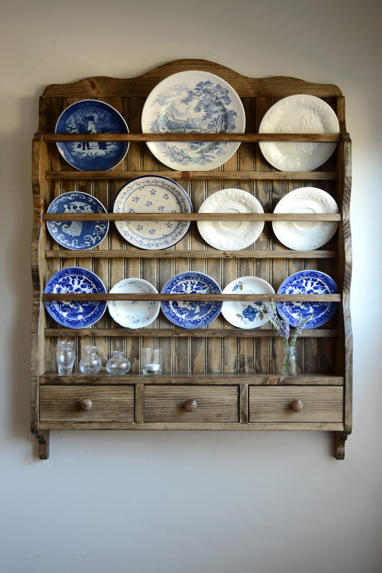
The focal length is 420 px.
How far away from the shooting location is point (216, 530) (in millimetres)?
1565

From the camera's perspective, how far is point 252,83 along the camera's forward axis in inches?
61.6

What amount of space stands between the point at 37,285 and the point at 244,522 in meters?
1.17

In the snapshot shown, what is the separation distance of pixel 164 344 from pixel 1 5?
144 cm

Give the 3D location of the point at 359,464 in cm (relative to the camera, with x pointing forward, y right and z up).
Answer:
(158, 64, -67)

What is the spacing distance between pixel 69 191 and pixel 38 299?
0.43m

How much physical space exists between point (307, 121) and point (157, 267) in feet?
2.54

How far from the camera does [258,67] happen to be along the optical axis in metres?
1.59

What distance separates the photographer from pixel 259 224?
1.54 meters

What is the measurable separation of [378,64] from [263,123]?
517mm

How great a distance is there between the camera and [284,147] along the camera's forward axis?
1.55 meters

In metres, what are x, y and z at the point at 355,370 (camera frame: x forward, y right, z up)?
(1.59, 0.62, -0.32)

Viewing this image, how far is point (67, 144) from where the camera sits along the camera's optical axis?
1.56 meters

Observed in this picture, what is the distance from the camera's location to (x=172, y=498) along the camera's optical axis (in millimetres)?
1573

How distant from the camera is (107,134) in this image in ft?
4.83

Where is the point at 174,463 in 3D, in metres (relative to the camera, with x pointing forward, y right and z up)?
(1.58, -0.06, -0.67)

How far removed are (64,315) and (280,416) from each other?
0.86 m

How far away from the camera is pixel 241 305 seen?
155 cm
